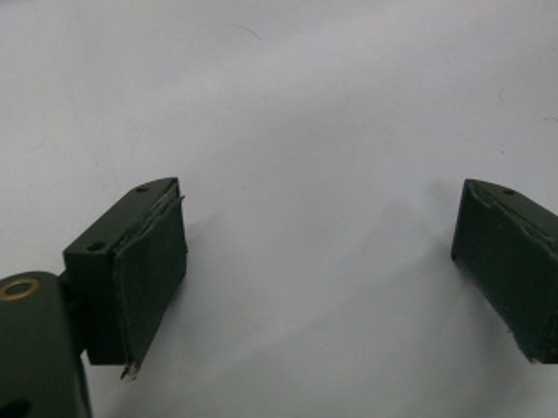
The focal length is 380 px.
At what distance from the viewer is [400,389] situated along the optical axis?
87 millimetres

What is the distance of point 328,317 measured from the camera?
3.76 inches

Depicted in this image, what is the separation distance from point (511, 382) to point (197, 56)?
142 millimetres

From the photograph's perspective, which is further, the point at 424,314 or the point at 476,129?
the point at 476,129

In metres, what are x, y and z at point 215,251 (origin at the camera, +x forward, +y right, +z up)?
(0.105, -0.017, -0.012)

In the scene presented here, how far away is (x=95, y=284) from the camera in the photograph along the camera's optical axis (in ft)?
0.209

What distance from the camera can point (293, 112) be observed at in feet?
0.423

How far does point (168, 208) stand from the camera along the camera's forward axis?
8.3 cm

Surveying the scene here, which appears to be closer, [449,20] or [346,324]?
[346,324]

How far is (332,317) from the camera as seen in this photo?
0.096 metres

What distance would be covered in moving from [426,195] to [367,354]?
5.1 cm

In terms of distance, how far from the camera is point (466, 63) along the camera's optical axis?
140 millimetres

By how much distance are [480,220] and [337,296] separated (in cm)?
4.0

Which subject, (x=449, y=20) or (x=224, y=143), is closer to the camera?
(x=224, y=143)

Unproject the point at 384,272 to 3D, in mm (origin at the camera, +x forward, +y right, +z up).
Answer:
(101, 29, -17)

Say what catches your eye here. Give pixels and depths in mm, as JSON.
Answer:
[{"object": "bare pale counter", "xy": [311, 105], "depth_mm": 130}]

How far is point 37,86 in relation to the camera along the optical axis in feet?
0.445

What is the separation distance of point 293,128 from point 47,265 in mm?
82
